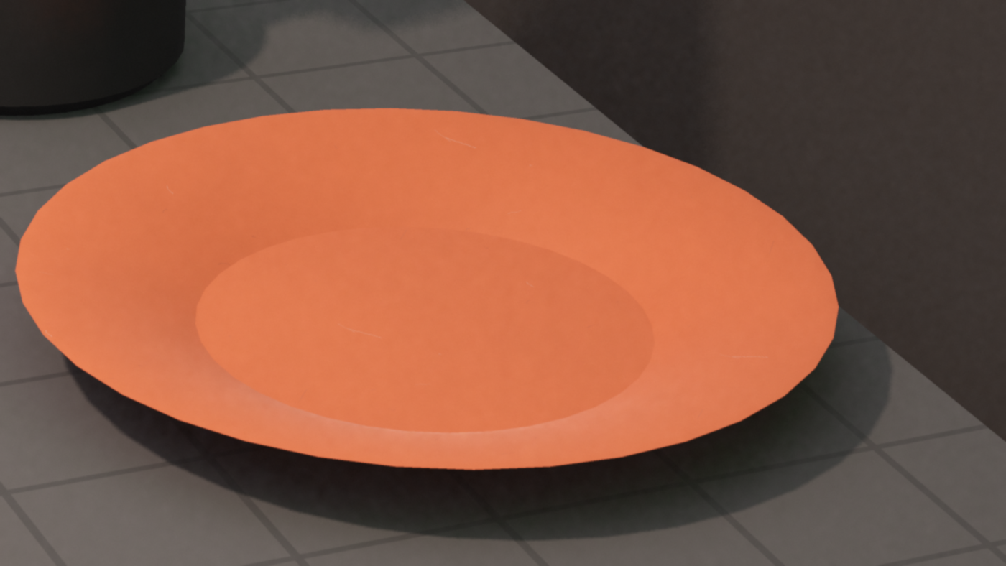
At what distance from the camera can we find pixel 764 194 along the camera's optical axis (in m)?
1.074

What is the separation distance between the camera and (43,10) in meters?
0.917

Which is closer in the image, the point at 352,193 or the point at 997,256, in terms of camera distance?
the point at 352,193

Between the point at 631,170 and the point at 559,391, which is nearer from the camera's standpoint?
the point at 559,391

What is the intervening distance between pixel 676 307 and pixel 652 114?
0.909 ft

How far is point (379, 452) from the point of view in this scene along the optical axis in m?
0.770

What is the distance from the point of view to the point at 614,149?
35.35 inches

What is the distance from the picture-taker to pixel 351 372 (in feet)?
2.693

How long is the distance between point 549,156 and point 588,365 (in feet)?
0.262

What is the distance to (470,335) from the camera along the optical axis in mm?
839

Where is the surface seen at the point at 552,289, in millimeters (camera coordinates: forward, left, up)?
(860, -10, -1)

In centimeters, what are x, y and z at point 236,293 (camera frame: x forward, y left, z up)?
(84.9, 5.4, -0.2)

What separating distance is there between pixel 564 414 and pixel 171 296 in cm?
8.6

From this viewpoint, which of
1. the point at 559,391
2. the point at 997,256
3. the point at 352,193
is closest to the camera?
the point at 559,391

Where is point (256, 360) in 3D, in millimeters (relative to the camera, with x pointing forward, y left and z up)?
(823, 48, -15)

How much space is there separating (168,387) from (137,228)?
7.4cm

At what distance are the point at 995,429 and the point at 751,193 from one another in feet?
0.386

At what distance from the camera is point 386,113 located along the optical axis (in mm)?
907

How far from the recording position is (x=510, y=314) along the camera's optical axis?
84.9 cm

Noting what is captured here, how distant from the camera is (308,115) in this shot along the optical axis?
90.3 cm

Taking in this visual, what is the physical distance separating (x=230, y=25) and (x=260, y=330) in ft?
0.548

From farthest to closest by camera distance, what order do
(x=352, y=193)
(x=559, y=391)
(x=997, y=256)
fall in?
(x=997, y=256) > (x=352, y=193) > (x=559, y=391)

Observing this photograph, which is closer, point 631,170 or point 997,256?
point 631,170
